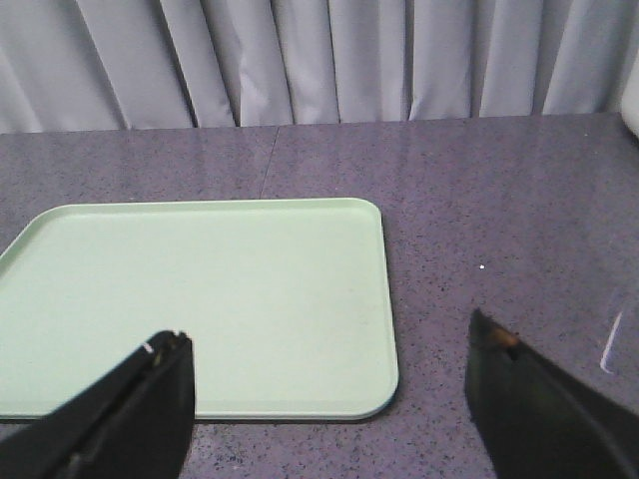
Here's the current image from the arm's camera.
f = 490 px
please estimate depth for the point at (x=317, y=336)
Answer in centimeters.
Roughly 39.2 centimeters.
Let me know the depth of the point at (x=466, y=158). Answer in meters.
Roughly 0.620 meters.
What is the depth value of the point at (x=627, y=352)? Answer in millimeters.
Roughly 365 millimeters.
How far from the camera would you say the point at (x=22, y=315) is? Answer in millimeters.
Roughly 432 millimeters.
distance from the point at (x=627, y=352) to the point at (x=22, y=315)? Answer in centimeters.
Roughly 49.0 centimeters.
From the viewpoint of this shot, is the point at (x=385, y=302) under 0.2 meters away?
No.
